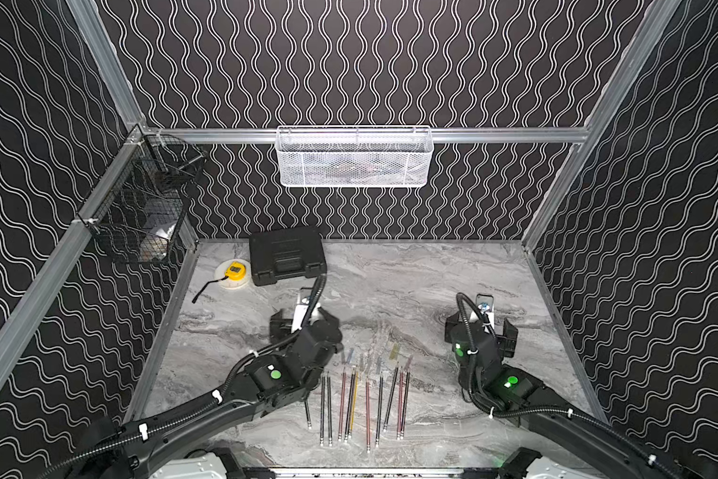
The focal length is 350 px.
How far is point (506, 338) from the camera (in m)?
0.69
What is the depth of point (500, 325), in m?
1.02
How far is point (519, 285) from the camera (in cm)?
111.2
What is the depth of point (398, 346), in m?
0.97
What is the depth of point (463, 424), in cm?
85.2
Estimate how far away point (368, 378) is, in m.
0.92
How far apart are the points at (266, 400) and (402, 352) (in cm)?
52.1
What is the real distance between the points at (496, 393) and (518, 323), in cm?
51.0
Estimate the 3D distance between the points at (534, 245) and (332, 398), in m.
0.89
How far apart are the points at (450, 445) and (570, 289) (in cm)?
59.0
